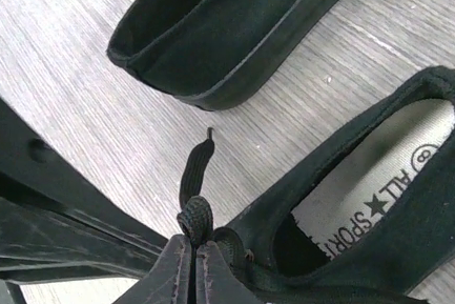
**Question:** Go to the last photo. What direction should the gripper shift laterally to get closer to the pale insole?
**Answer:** right

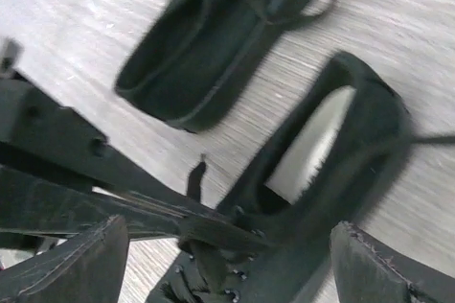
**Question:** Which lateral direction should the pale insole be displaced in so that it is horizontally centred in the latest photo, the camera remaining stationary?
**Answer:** left

